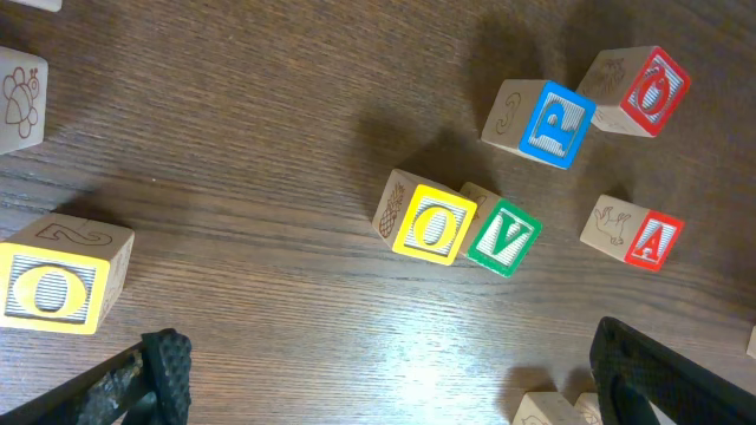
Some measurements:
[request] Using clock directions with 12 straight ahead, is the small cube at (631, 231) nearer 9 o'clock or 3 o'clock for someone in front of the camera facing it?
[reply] 9 o'clock
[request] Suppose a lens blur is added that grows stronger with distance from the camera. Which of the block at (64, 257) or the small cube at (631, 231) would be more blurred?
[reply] the small cube
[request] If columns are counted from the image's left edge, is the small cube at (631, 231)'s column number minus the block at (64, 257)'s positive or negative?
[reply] positive
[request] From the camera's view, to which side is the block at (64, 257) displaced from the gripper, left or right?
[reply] left
